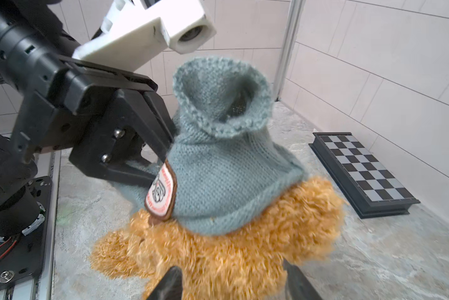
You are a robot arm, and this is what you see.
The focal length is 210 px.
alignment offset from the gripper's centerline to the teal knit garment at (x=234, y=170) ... Right by 0.4 centimetres and up by 3.0 centimetres.
